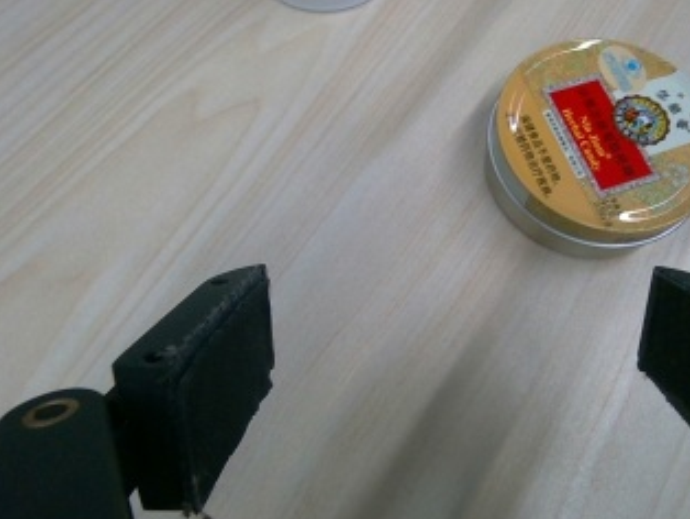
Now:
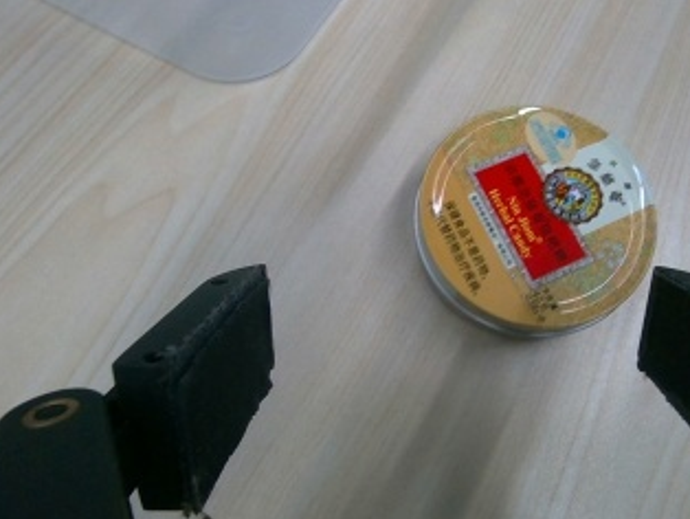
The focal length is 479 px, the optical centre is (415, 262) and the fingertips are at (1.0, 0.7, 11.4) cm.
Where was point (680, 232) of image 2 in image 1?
out of view
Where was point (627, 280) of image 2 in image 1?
out of view
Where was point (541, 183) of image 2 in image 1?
[612, 107]
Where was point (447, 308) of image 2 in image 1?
[510, 224]
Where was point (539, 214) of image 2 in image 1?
[609, 133]
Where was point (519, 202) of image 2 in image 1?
[590, 122]
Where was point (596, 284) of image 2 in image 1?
[661, 199]
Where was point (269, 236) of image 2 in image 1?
[345, 147]
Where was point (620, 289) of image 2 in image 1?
[684, 205]
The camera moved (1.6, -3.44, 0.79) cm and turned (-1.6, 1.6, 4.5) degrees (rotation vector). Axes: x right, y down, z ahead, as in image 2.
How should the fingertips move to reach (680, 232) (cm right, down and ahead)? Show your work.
Match in image 1: out of view, so can't triangulate
Depth ≈ 16.5 cm
Right of the camera = (x - centre x) * depth / focal length = (680 - 415) * 16.5 / 479 = 9.1 cm
Down from the camera = (y - centre y) * depth / focal length = (232 - 262) * 16.5 / 479 = -1.0 cm
From the fingertips = (right, down, depth) - fingertips = (9.1, -1.0, 16.5) - (1.0, 0.7, 11.4) = (8.1, -1.7, 5.1) cm
Is that point where the fingertips would close? no
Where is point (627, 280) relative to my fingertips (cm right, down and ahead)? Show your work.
Match in image 1: out of view, so can't triangulate
Depth ≈ 13.4 cm
Right of the camera = (x - centre x) * depth / focal length = (627 - 415) * 13.4 / 479 = 5.9 cm
Down from the camera = (y - centre y) * depth / focal length = (280 - 262) * 13.4 / 479 = 0.5 cm
From the fingertips = (right, down, depth) - fingertips = (5.9, 0.5, 13.4) - (1.0, 0.7, 11.4) = (4.9, -0.2, 2.0) cm
Is that point where the fingertips would close? no
